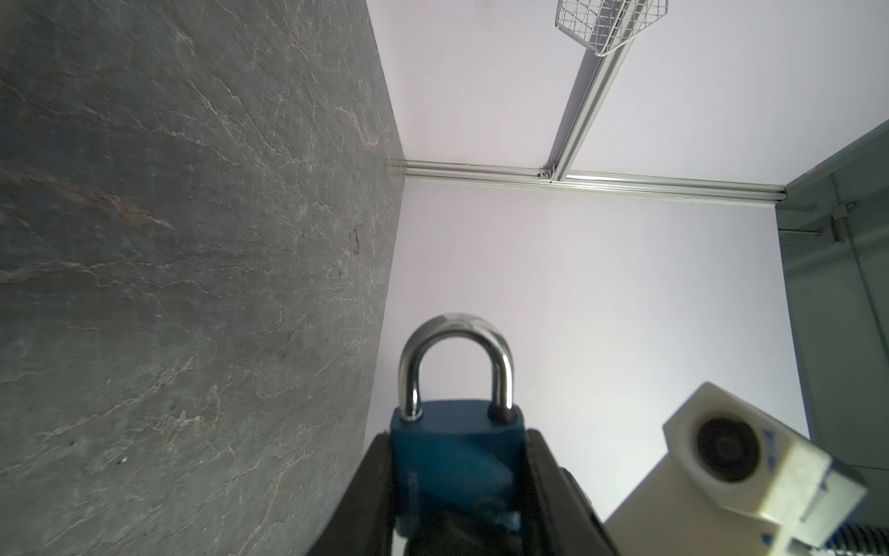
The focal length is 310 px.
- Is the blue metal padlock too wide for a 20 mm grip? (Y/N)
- Y
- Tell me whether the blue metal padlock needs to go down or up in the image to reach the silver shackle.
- up
